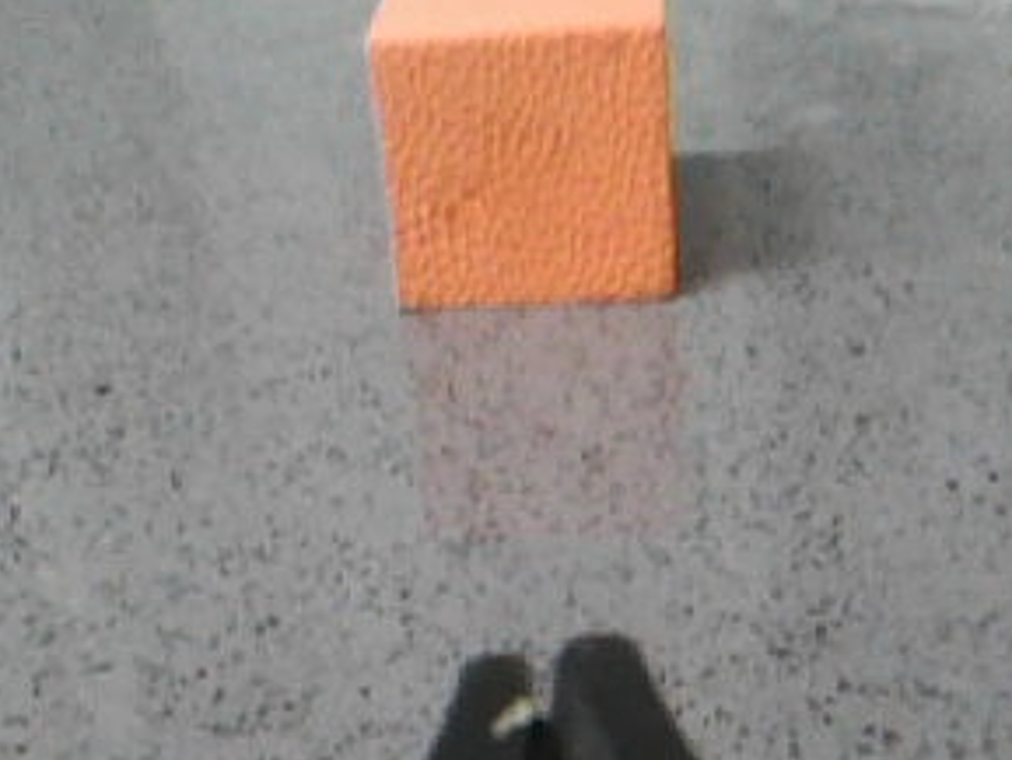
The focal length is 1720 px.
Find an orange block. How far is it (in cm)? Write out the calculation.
Location: (520, 50)
Endpoints: (384, 132), (670, 117)
Size in pixels = √((670 - 384)² + (132 - 117)²) = 286 px
Physical size ≈ 5.7 cm
Distance from the camera = focal length · physical size / size in pixels = 1720 · 5.7 / 286 = 34.3 cm
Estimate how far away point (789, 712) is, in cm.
24.3
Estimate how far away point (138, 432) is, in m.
0.32
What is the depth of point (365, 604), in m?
0.27
